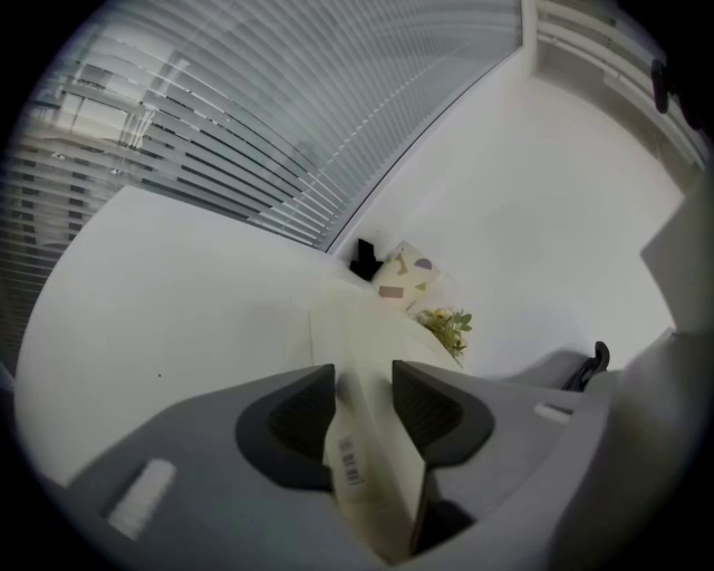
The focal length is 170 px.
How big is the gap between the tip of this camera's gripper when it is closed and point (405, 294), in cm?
42.7

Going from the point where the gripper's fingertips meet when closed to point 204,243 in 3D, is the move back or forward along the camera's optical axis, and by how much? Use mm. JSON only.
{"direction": "forward", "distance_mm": 56}

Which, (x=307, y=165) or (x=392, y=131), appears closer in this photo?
(x=307, y=165)

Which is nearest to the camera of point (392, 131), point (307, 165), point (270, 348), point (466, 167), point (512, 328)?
point (270, 348)

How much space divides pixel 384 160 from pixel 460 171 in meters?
0.40

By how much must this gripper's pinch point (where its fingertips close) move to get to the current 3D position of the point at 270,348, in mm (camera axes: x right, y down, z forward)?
(-86, 3, 25)

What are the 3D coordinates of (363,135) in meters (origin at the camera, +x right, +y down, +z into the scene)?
(0.012, -0.382, 0.346)

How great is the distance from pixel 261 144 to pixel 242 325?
13.00 inches

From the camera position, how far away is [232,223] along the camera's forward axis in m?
0.26

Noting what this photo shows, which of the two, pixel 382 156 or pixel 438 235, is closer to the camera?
pixel 382 156

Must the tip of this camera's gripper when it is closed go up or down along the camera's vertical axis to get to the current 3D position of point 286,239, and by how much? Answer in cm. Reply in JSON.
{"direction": "up", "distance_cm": 16.6}

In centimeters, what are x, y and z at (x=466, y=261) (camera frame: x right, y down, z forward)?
(40.6, -8.7, 56.4)

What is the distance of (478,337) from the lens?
0.52 meters

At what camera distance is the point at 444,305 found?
1.957ft

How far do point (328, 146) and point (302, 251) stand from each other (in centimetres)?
25.9

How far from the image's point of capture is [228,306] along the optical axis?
0.13 metres

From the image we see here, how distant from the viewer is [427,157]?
47.7cm

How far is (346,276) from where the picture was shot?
0.46 metres

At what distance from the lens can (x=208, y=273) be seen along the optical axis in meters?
0.14

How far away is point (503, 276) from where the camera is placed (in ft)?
1.61

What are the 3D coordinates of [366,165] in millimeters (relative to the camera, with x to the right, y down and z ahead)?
(23, -342, 422)

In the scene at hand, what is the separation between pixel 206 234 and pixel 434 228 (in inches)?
27.84

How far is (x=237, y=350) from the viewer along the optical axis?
0.360 feet

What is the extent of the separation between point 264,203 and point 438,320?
0.56 meters

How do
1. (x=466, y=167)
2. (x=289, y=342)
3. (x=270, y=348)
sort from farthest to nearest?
(x=466, y=167), (x=289, y=342), (x=270, y=348)

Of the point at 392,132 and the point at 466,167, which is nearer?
the point at 392,132

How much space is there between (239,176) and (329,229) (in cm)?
29.3
